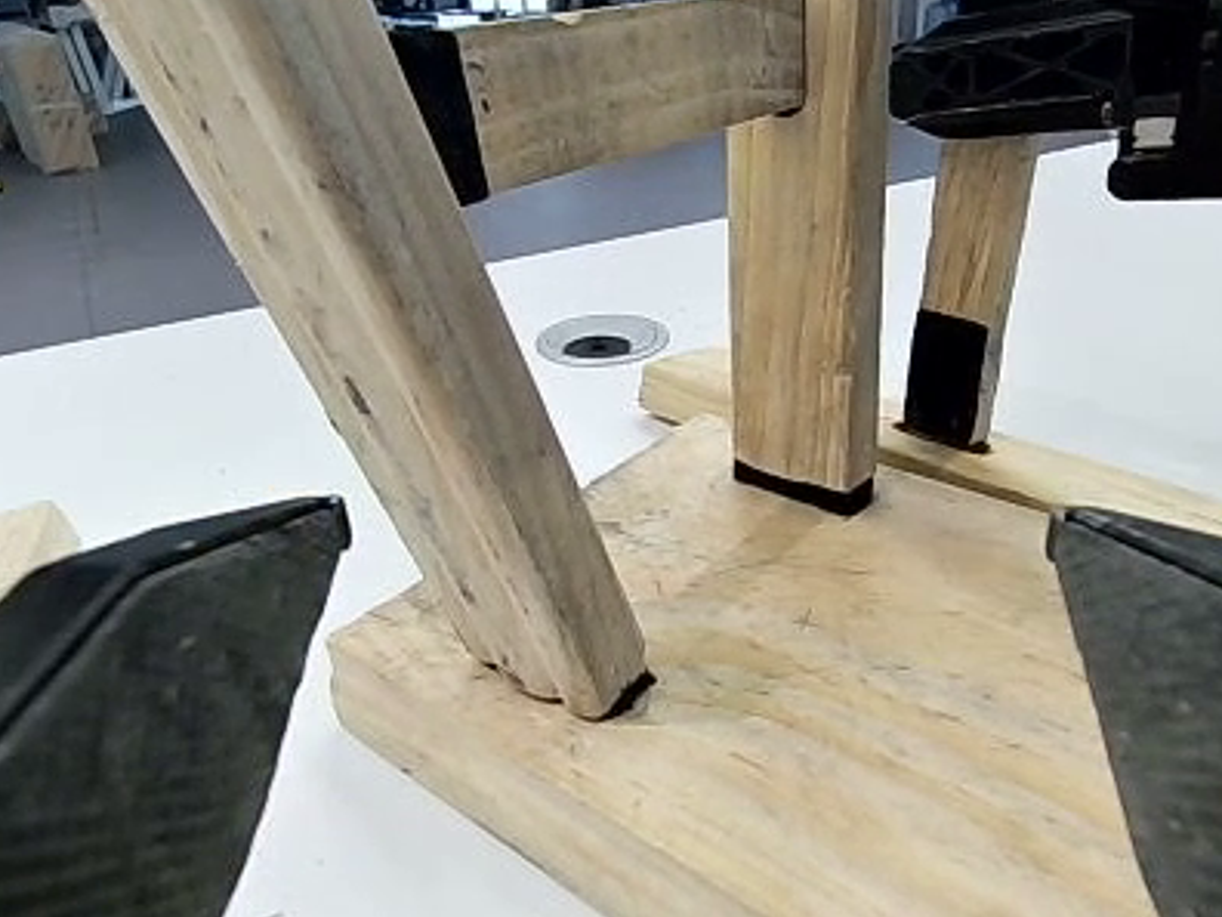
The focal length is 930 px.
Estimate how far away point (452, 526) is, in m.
0.160
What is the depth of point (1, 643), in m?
0.061
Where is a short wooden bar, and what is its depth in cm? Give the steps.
Location: (970, 263)
Edge pixels: (924, 281), (1010, 296)
Size in pixels = √((1010 − 924)² + (296 − 281)²) = 87 px
Real size ≈ 2.4 cm
Depth = focal length × real size ÷ size in pixels = 930 × 2.4 ÷ 87 = 25.7 cm
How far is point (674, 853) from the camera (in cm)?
15.3
